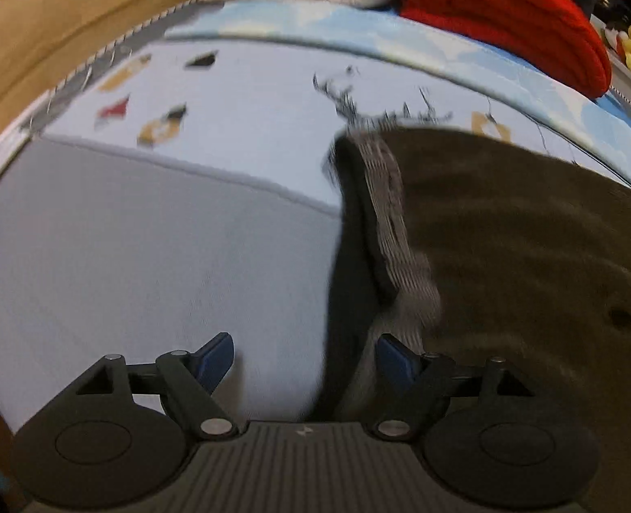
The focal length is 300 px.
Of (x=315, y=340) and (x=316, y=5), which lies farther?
(x=316, y=5)

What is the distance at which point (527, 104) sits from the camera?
0.37 m

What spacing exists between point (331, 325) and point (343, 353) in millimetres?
22

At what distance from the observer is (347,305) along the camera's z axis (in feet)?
0.69

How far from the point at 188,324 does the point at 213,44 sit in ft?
1.61

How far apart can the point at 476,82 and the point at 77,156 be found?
1.978 ft

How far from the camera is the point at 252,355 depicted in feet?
0.65

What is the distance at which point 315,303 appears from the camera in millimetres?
217

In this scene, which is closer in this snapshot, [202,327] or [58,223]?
[202,327]

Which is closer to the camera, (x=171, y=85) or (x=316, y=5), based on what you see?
(x=171, y=85)

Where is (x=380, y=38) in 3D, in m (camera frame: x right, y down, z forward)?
(0.118, -0.388, 0.429)

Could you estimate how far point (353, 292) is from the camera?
212 mm

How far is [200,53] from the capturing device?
16.00 inches

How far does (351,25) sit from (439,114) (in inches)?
12.12

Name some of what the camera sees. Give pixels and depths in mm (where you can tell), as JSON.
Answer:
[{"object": "bedsheet", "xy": [152, 258], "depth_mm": 230}, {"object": "red garment", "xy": [518, 31]}, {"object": "pants", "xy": [518, 237], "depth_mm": 214}, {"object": "grey elastic waistband", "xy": [392, 213]}]

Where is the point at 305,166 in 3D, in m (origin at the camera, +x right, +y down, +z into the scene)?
(-0.009, -0.085, 0.279)

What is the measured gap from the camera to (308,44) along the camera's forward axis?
0.42 m

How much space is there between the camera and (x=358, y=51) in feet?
1.32
